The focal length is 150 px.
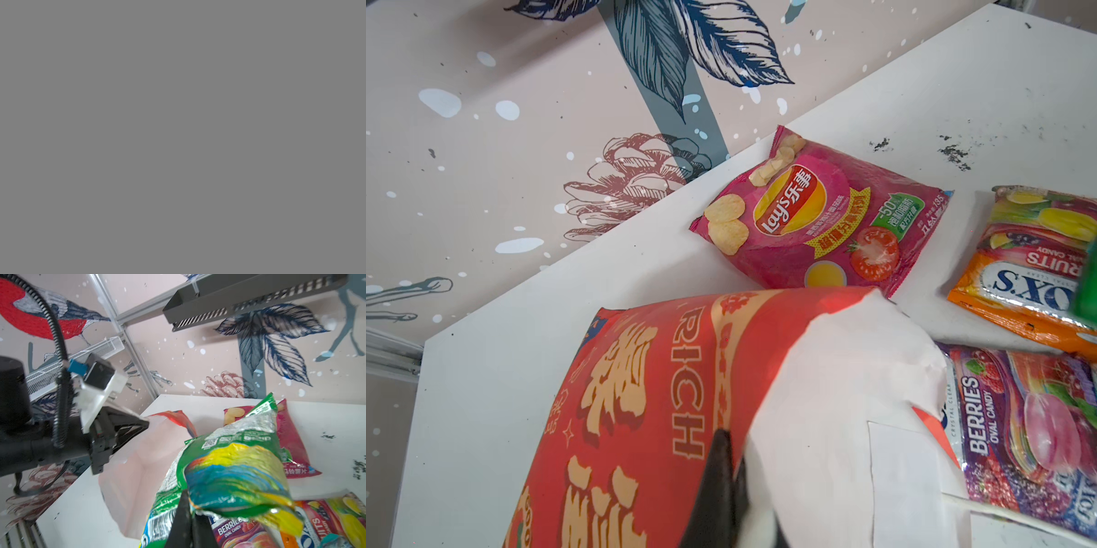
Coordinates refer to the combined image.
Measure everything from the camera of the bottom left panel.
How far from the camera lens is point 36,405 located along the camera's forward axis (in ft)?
1.95

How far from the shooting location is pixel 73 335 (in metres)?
0.65

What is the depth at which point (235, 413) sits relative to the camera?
1.672 feet

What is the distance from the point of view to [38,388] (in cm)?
54.7

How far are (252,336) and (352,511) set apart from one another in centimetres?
47.6

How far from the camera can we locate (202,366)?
688 mm

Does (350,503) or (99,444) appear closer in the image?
(99,444)

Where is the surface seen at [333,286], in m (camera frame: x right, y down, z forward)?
(0.256, -0.200, 0.245)

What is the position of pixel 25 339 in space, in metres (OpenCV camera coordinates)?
(-0.537, -0.230, 0.554)

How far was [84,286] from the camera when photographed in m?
0.66

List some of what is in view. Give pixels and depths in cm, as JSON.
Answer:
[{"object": "green-white pack", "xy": [231, 463], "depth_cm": 8.5}]

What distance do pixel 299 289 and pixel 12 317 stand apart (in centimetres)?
81.4

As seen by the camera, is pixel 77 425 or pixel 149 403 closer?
pixel 77 425

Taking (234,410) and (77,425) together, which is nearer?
(77,425)

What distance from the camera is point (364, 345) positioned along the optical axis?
1.202 ft

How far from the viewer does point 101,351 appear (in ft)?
2.24

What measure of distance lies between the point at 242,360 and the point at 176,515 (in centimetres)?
59.3

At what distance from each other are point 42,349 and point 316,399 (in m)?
0.98
